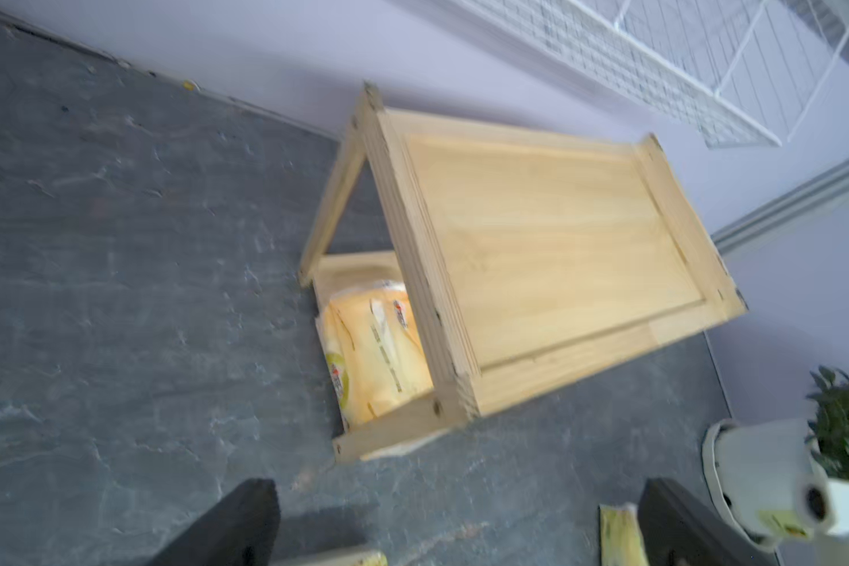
(1) How far do the fingertips need to slide left or right to match up with the orange tissue box located at x=373, y=345?
Solution: 3 inches to the left
(2) Compute the distance along the gripper's forward axis from the finger tips to the orange tissue box located at x=373, y=345.
Solution: 9 inches
